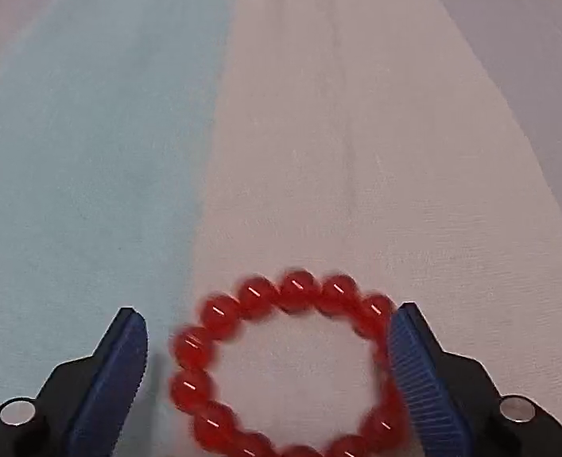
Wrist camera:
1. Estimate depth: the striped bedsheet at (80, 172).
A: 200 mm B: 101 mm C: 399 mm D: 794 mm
A
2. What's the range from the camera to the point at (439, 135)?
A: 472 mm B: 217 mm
B
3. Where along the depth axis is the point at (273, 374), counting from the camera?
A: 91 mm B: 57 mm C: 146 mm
C
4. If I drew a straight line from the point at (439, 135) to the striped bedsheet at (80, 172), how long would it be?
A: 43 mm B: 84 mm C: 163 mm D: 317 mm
C
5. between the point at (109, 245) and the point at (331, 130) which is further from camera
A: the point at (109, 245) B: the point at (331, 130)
B
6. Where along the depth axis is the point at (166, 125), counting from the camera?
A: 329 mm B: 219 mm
B
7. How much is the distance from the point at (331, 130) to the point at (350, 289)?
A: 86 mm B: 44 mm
A
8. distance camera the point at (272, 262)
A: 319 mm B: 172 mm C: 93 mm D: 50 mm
B
